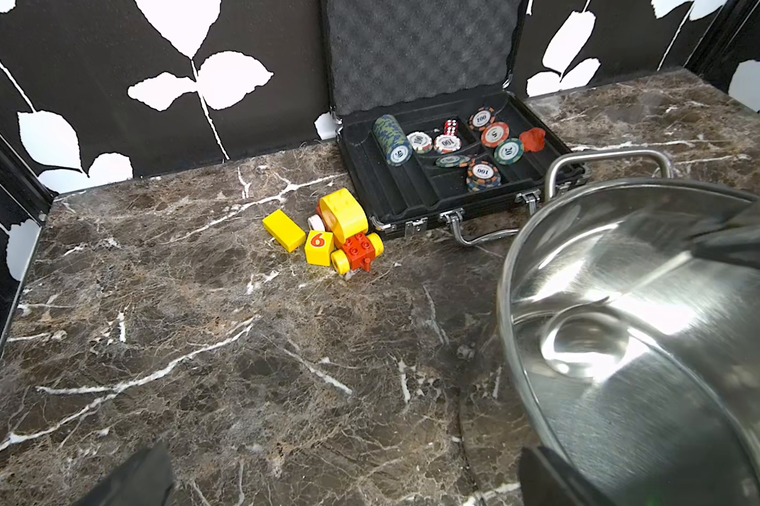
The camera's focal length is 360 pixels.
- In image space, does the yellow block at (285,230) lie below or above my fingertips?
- The yellow block at (285,230) appears above the fingertips in the photo.
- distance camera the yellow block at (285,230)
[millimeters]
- It's roughly 468 millimetres from the lens.
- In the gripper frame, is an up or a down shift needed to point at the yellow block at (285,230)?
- Shift down.
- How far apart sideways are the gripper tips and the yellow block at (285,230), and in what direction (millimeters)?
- 75 millimetres left, roughly.
